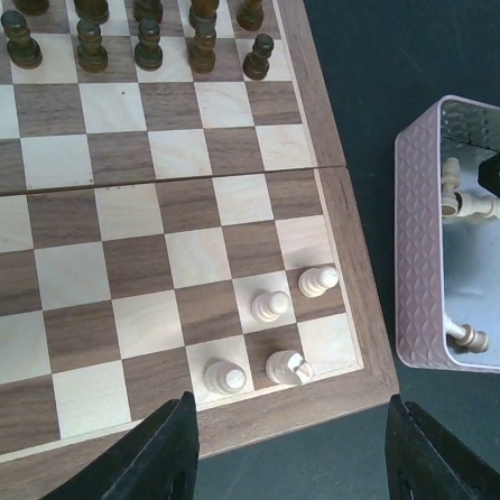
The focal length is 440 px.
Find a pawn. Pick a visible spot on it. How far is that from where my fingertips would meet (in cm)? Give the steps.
Where the fingertips would meet: at (293, 424), depth ≈ 9.6 cm
Pawn: at (256, 66), depth ≈ 25.7 cm
Forward = object depth − fingertip depth = 25.7 − 9.6 = 16.1 cm
Right of the fingertips ≈ -2.1 cm
Down from the fingertips ≈ -15.3 cm
Total distance = √(forward² + right² + down²) = √(16.1² + (-2.1)² + (-15.3)²) = 22.3 cm
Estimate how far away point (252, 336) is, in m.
0.233
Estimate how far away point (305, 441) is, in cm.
25.5
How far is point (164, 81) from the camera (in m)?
0.246
